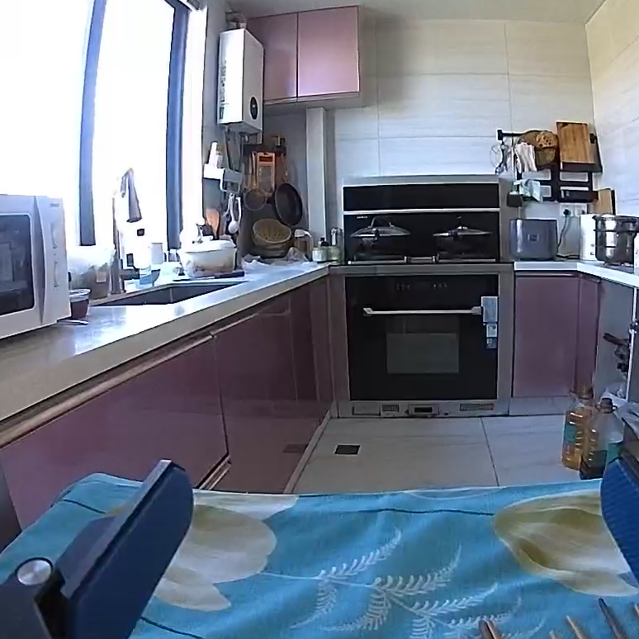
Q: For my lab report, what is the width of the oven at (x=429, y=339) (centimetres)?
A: 83.7
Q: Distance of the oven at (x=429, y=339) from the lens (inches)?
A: 99.5
